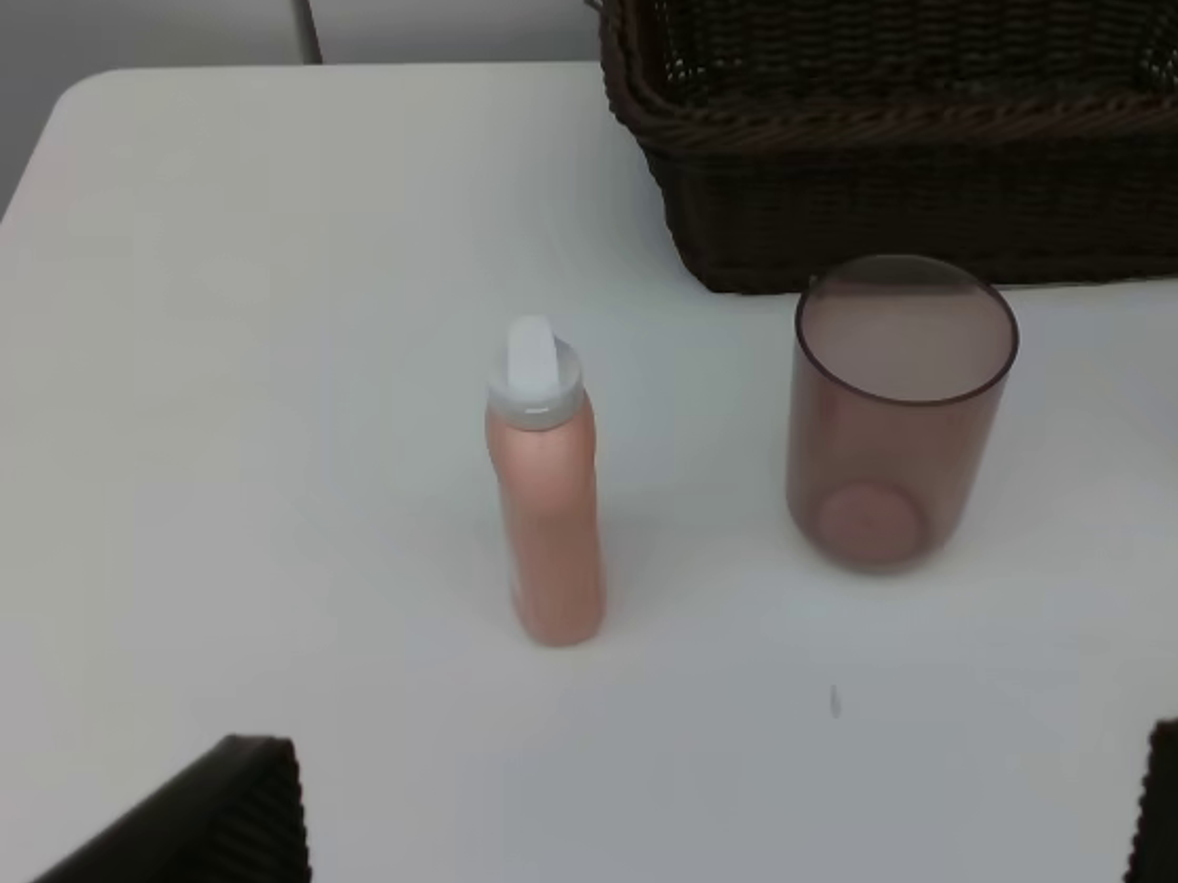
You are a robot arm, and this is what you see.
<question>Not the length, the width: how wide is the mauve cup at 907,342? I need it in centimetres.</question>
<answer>about 6.3 cm</answer>
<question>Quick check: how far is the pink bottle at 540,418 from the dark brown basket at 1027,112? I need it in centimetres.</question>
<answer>about 22.2 cm</answer>
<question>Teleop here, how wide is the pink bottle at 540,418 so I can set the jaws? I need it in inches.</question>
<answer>about 1.1 in</answer>
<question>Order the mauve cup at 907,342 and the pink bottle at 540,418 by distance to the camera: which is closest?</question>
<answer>the pink bottle</answer>
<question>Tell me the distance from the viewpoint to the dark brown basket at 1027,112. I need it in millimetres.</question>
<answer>about 467 mm</answer>
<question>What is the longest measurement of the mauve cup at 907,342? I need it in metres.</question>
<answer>about 0.108 m</answer>
